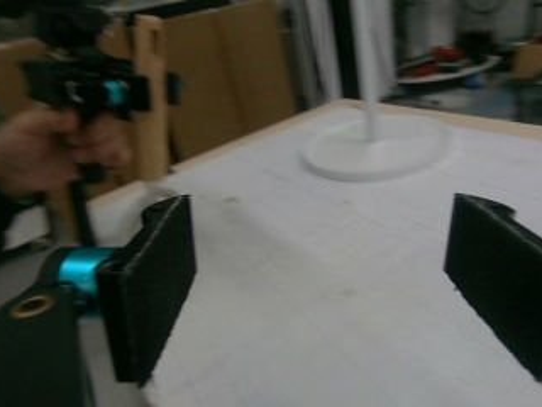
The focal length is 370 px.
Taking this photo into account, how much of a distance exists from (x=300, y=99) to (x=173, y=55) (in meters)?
0.833

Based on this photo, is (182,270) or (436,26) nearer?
(182,270)

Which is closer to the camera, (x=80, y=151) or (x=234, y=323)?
(x=234, y=323)

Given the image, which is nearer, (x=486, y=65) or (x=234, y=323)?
(x=234, y=323)

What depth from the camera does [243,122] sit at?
6.352ft

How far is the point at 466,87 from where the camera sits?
2.750 m

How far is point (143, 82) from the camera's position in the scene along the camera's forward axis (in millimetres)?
250

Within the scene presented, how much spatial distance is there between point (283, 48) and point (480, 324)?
1.993m

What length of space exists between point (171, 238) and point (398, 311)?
22.7 cm

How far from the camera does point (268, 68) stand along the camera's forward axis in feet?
6.427

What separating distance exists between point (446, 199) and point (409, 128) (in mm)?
199

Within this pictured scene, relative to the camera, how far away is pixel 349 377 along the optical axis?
0.231 m

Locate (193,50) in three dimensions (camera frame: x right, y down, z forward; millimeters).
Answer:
(-355, -707, 1703)

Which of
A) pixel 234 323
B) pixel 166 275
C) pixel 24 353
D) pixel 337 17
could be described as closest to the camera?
pixel 24 353

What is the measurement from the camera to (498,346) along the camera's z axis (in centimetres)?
22.4

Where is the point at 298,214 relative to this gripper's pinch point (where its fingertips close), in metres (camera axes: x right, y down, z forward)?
(0.020, 0.004, 0.309)

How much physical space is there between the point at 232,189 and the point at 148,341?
45.4cm

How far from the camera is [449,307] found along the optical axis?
0.258 m

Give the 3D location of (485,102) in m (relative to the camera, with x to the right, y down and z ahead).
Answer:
(1.444, -0.679, 2.421)

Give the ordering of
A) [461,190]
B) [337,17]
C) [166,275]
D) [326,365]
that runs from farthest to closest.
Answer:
[337,17] → [461,190] → [326,365] → [166,275]

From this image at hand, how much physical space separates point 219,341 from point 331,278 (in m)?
0.105

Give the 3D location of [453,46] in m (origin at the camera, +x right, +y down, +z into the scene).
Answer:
(1.460, -1.257, 2.889)

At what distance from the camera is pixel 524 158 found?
411 mm

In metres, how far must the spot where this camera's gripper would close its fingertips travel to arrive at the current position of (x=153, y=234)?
0.050

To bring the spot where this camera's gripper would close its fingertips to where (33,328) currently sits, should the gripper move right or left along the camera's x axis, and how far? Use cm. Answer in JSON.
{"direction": "left", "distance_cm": 4.8}

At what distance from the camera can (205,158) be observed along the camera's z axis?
672mm

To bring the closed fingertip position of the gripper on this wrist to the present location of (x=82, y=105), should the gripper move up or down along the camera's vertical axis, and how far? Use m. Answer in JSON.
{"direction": "up", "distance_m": 0.088}
